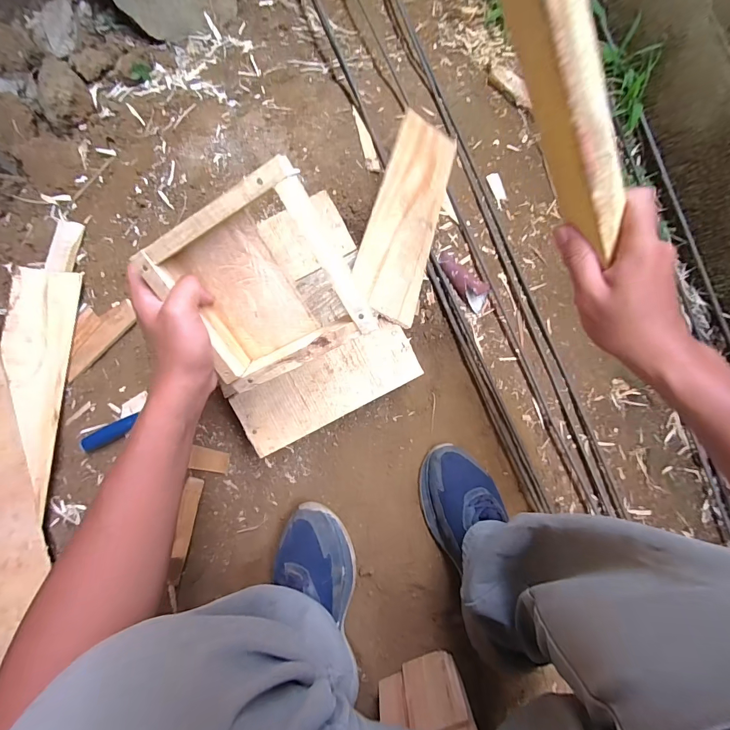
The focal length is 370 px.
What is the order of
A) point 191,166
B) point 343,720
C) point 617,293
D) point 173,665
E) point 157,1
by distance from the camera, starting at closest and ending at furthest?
1. point 173,665
2. point 343,720
3. point 617,293
4. point 191,166
5. point 157,1

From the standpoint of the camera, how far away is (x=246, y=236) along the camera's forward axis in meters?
0.328

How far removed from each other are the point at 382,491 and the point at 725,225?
70.6 centimetres

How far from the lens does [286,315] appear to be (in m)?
0.360

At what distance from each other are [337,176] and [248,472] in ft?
1.572

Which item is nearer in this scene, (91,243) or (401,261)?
(401,261)

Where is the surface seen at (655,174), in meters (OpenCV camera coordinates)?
(0.543, -0.356, 0.700)

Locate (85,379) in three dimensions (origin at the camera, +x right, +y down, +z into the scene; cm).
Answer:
(-44.3, 2.3, 59.2)

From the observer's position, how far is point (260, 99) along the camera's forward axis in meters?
0.637

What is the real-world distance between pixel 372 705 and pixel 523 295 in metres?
0.662

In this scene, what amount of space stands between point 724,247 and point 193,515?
3.153ft

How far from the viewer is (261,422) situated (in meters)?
0.466

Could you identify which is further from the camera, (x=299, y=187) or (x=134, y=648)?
(x=299, y=187)

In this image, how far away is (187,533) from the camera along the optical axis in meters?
0.562

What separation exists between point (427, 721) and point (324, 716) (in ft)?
1.209

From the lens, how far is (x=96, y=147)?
2.040 ft

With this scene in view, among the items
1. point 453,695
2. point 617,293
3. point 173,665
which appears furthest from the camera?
point 453,695

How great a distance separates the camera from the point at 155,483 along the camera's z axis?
0.307 meters

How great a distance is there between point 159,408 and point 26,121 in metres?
0.669

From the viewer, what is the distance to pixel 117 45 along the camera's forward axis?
65.0 centimetres

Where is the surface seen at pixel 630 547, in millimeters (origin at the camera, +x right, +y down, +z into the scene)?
(176, 121, 248)

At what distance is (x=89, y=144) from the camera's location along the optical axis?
2.050 ft

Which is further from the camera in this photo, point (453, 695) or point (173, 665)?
point (453, 695)
